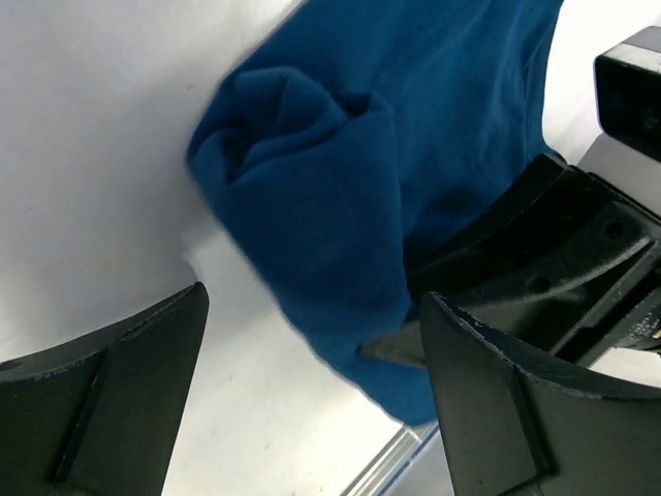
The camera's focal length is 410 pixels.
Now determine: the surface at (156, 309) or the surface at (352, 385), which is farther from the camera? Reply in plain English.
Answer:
Ranking the surface at (156, 309) and the surface at (352, 385) by depth, the farther comes out as the surface at (352, 385).
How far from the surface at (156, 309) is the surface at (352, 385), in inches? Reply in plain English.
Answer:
The distance of the surface at (352, 385) from the surface at (156, 309) is about 7 in.
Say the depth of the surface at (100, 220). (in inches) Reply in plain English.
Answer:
The depth at the surface at (100, 220) is 5 in.
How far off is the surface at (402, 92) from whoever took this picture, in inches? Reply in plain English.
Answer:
In camera coordinates, the surface at (402, 92) has a depth of 7 in.
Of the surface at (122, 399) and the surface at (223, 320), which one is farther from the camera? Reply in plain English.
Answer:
For the surface at (223, 320) versus the surface at (122, 399), the deeper object is the surface at (223, 320).
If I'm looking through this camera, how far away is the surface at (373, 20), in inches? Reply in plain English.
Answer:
Seen from the camera, the surface at (373, 20) lies at a depth of 6 in.
